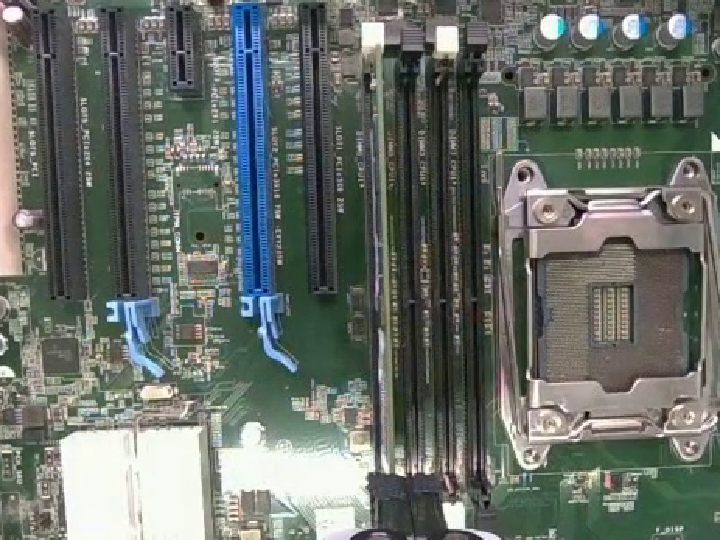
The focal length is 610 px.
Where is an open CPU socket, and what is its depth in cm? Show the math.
Location: (613, 305)
Opposite edges: (610, 188), (622, 438)
Size in the image = √((622 - 610)² + (438 - 188)²) = 250 px
Physical size ≈ 8.4 cm
Depth = focal length × physical size / size in the image = 610 × 8.4 / 250 = 20.5 cm
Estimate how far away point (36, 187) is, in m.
0.197
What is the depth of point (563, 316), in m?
0.204
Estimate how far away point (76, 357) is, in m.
0.201
